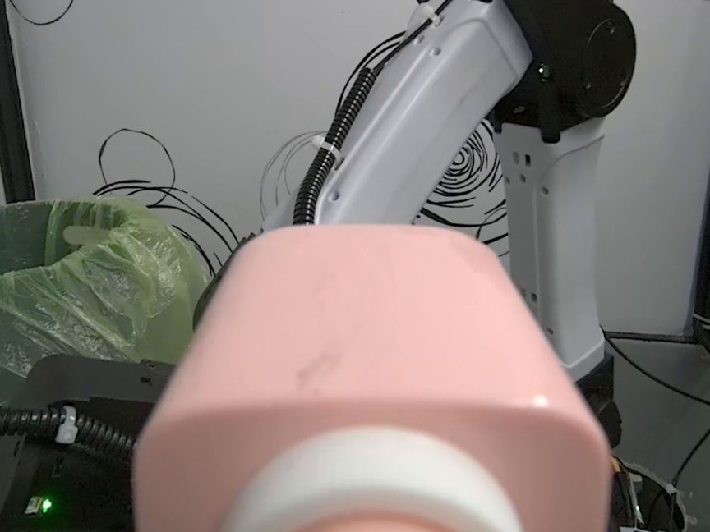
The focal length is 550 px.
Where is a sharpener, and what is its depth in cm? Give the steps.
Location: (373, 384)
Edge pixels: (136, 455), (607, 455)
Apparent span = 607 − 136 = 471 px
Physical span ≈ 5.6 cm
Distance from the camera = focal length × physical span ÷ apparent span = 550 × 5.6 ÷ 471 = 6.5 cm
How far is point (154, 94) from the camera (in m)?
0.81
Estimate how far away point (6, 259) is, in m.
0.53
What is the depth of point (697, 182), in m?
0.72
